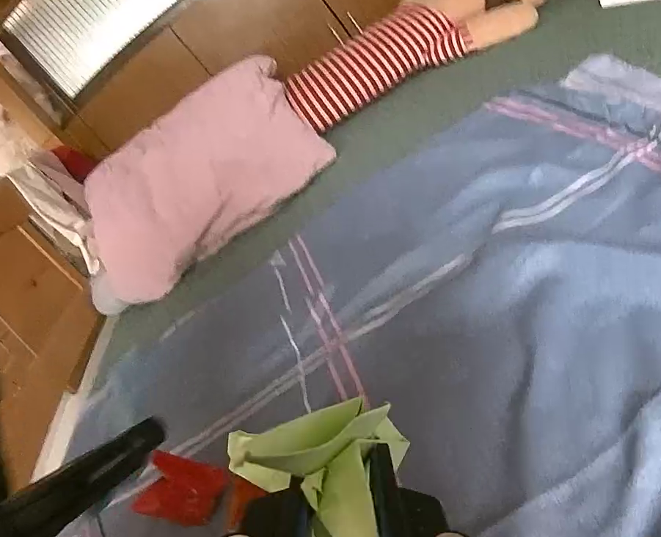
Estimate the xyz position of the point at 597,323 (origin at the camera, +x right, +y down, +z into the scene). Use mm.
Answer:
(163, 28, 242)

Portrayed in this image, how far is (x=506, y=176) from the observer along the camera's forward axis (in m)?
0.416

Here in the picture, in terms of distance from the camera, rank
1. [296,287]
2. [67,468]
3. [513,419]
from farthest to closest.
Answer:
[296,287] > [513,419] > [67,468]

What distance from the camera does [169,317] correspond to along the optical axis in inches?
28.02

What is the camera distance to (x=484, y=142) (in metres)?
0.500

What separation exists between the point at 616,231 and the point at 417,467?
8.67 inches

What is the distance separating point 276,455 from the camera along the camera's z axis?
0.113 m

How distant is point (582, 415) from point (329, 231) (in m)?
0.405

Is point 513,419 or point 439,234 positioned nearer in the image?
point 513,419

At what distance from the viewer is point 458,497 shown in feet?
0.717

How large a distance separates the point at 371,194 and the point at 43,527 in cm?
51.2

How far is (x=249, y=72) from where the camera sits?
0.919 metres

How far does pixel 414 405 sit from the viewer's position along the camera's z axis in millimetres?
288

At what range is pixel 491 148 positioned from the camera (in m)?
0.479

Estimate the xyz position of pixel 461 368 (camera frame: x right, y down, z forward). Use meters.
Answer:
(0.087, 0.065, 0.287)

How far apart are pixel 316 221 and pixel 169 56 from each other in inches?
35.50

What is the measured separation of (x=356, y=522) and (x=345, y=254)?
40.5 cm

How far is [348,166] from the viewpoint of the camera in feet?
2.320

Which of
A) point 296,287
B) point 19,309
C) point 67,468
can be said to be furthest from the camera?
point 19,309

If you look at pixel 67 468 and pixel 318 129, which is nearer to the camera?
pixel 67 468

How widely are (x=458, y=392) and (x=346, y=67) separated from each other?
81.3 centimetres

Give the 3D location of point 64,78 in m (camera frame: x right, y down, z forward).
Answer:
(-0.847, -0.652, 1.191)

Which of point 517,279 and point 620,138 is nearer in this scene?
point 517,279
